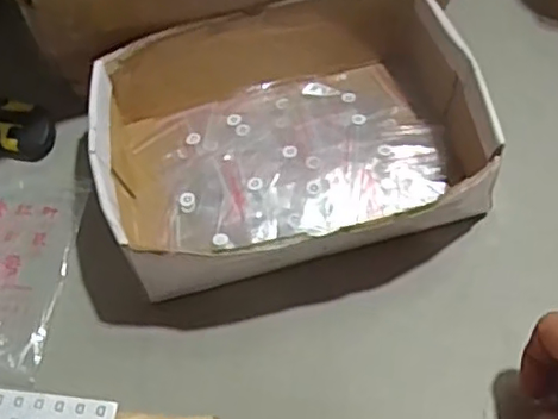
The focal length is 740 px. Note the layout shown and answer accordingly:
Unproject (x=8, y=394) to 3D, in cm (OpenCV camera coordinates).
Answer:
(-15.4, 10.5, 42.3)

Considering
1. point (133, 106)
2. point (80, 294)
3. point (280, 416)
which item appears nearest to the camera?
point (280, 416)

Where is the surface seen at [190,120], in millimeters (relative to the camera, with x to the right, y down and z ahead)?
(-64, -64, 539)

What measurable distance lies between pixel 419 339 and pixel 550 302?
0.085m

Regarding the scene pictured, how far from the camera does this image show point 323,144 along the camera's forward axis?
0.513 metres

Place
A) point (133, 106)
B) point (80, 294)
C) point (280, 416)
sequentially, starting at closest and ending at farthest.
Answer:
point (280, 416)
point (80, 294)
point (133, 106)

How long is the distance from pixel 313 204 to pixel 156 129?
0.136 m

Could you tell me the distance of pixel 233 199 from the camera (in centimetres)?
49.6

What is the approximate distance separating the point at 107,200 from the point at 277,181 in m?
0.116

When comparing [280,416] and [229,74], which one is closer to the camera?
[280,416]

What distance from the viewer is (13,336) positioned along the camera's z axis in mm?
456

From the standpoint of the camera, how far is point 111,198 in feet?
1.445

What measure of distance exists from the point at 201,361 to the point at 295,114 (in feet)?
0.632

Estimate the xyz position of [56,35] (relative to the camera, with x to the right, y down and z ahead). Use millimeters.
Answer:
(-149, -117, 504)

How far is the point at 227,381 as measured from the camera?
1.415 ft

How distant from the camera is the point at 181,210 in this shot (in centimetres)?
49.9

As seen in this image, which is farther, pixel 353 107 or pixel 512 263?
pixel 353 107

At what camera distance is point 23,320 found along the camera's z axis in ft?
1.516

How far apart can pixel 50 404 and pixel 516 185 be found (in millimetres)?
325

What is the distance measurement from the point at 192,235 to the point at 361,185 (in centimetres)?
11.7

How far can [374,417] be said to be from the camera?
1.389 feet

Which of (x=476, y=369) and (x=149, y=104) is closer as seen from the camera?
(x=476, y=369)

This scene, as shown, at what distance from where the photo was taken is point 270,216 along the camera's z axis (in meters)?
0.483
